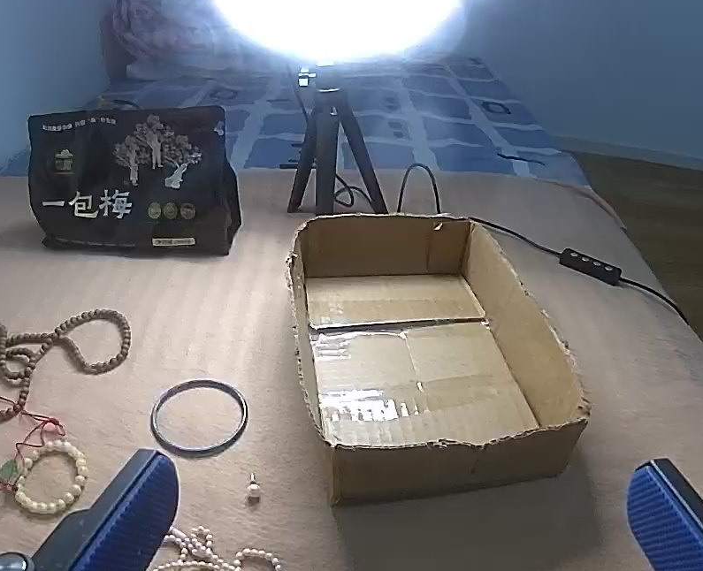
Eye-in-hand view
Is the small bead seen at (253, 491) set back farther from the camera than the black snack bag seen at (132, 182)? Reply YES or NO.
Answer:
NO.
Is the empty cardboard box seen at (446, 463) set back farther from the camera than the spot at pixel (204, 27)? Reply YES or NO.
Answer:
NO.
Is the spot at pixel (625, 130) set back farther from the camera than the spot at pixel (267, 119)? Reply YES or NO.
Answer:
YES.
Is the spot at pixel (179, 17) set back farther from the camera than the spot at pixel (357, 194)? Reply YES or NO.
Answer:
YES.
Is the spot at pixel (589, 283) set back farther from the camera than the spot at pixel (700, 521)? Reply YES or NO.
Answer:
YES.
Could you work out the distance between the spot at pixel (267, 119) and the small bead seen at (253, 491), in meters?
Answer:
Approximately 0.783 metres.
